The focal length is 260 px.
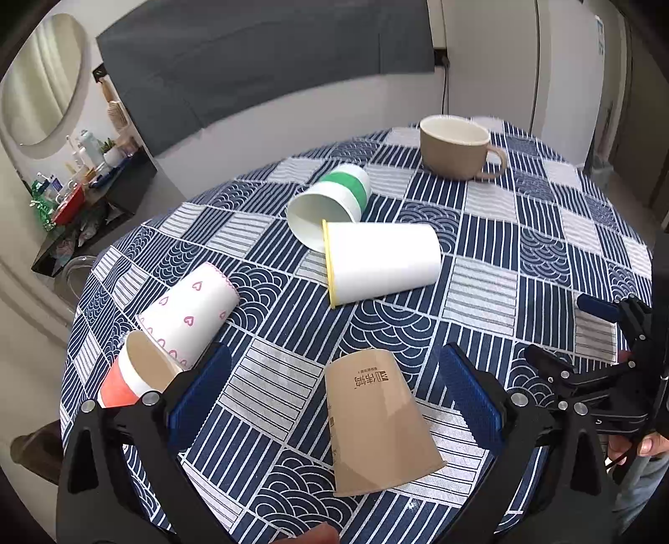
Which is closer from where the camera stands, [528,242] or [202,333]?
[202,333]

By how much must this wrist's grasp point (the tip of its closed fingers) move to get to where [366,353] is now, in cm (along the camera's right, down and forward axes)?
(2.1, 1.6, 2.6)

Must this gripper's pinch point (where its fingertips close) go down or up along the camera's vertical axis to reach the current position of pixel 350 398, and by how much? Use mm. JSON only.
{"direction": "down", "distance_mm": 38}

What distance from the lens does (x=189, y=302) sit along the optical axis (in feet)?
0.654

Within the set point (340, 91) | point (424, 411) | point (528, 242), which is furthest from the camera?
point (340, 91)

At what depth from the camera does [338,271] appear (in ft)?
0.606

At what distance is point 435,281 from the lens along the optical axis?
0.211 m

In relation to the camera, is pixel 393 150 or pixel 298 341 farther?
pixel 393 150

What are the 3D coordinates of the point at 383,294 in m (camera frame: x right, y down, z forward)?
(0.042, 0.019, 0.217)

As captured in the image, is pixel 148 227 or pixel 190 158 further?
pixel 190 158

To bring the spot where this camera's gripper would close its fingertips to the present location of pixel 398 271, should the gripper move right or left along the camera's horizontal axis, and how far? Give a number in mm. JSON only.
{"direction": "right", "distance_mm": 50}

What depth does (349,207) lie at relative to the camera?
230mm

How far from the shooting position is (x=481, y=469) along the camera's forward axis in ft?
0.419

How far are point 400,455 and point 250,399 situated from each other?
142mm

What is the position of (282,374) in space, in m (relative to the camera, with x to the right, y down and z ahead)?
(-0.044, 0.088, 0.207)

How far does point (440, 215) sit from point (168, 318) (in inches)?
12.02

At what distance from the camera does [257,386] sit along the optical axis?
0.667ft

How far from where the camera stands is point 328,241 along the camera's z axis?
187mm

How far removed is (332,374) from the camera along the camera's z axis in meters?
0.157

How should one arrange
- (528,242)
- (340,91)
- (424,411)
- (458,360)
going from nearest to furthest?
(458,360) < (424,411) < (528,242) < (340,91)

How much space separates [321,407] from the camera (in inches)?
7.31

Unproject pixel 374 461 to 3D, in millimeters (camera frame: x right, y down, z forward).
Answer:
(21, 97, 106)

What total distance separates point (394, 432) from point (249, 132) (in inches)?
38.71

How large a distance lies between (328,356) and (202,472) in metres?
0.165

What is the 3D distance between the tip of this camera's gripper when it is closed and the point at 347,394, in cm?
3.9

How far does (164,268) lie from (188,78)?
29.14 inches

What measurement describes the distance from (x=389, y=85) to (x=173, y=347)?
3.478ft
